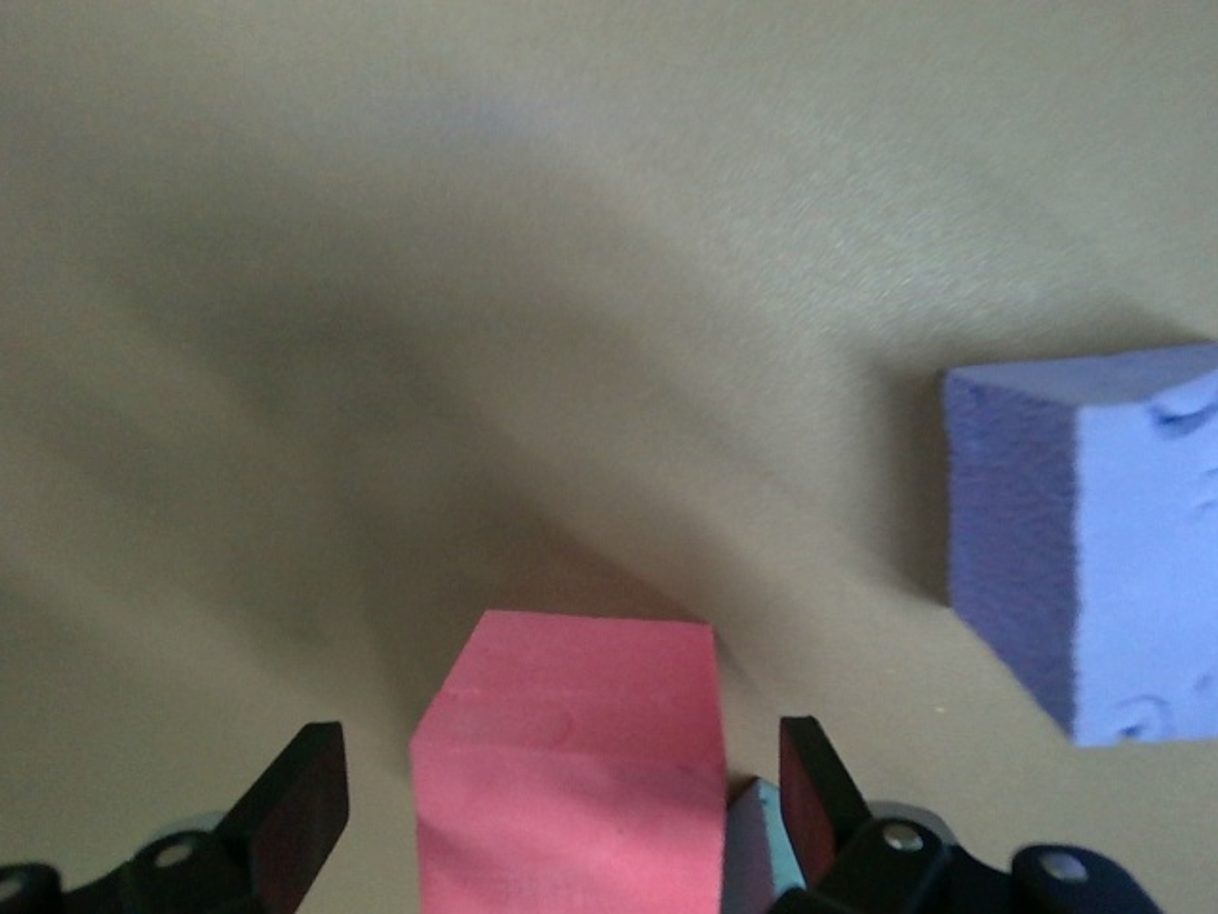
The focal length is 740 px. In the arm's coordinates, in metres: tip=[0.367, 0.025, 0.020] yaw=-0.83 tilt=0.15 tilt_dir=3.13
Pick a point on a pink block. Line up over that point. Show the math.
Pink block: pixel (568, 741)
Going straight down, the gripper lands at: (564, 728)
Error right in the picture ≈ 0.005 m
Error up in the picture ≈ 0.014 m
Picture right, in the arm's axes = (cos(yaw), sin(yaw)) = (cos(-0.83), sin(-0.83)) = (0.675, -0.738)
Picture up, in the arm's axes = (-sin(yaw), cos(yaw)) = (0.738, 0.675)
Move = error right × picture right + error up × picture up = 0.005 × (0.675, -0.738) + 0.014 × (0.738, 0.675) = (0.014, 0.006) m
New position = tip + move = (0.367, 0.025) + (0.014, 0.006) = (0.381, 0.031) m
Distance to move = √(0.014² + 0.006²) = 0.015 m
Already lined up (within 0.02 m)? 0.015 < 0.02, so yes
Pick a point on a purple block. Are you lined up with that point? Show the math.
Purple block: pixel (1085, 457)
Going straight down, the gripper lands at: (564, 728)
Error right in the picture ≈ 0.088 m
Error up in the picture ≈ 0.068 m
Picture right, in the arm's axes = (cos(yaw), sin(yaw)) = (cos(-0.83), sin(-0.83)) = (0.675, -0.738)
Picture up, in the arm's axes = (-sin(yaw), cos(yaw)) = (0.738, 0.675)
Move = error right × picture right + error up × picture up = 0.088 × (0.675, -0.738) + 0.068 × (0.738, 0.675) = (0.110, -0.019) m
New position = tip + move = (0.367, 0.025) + (0.110, -0.019) = (0.477, 0.006) m
Distance to move = √(0.110² + (-0.019)²) = 0.112 m
Lined up (within 0.02 m)? 0.112 ≥ 0.02, so no
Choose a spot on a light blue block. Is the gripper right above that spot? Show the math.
Light blue block: pixel (758, 857)
Going straight down, the gripper lands at: (564, 728)
Error right in the picture ≈ 0.044 m
Error up in the picture ≈ -0.035 m
Picture right, in the arm's axes = (cos(yaw), sin(yaw)) = (cos(-0.83), sin(-0.83)) = (0.675, -0.738)
Picture up, in the arm's axes = (-sin(yaw), cos(yaw)) = (0.738, 0.675)
Move = error right × picture right + error up × picture up = 0.044 × (0.675, -0.738) + (-0.035) × (0.738, 0.675) = (0.004, -0.056) m
New position = tip + move = (0.367, 0.025) + (0.004, -0.056) = (0.371, -0.031) m
Distance to move = √(0.004² + (-0.056)²) = 0.056 m
Lined up (within 0.02 m)? 0.056 ≥ 0.02, so no
